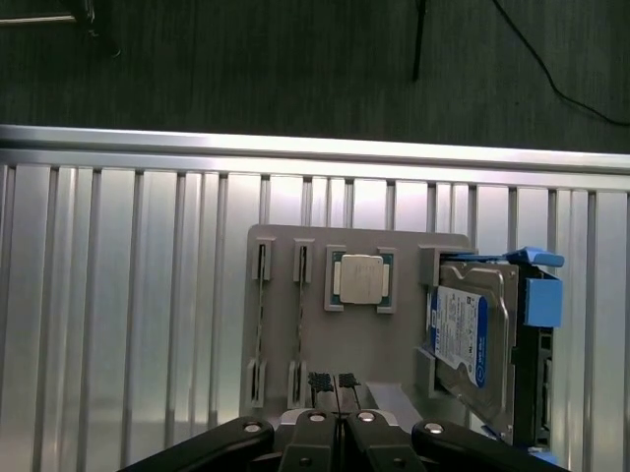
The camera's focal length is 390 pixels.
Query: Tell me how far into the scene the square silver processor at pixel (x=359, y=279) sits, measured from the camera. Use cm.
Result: Looks like 34.6 cm.
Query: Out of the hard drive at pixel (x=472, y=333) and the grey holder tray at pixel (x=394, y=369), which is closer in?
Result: It looks like the hard drive is nearer.
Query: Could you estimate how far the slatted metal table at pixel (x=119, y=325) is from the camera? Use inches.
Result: Roughly 14.2 in from the viewpoint.
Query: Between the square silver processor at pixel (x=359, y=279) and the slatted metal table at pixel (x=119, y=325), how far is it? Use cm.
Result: ~22.7 cm
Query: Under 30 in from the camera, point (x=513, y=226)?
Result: Yes
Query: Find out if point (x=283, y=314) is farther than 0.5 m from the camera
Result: No
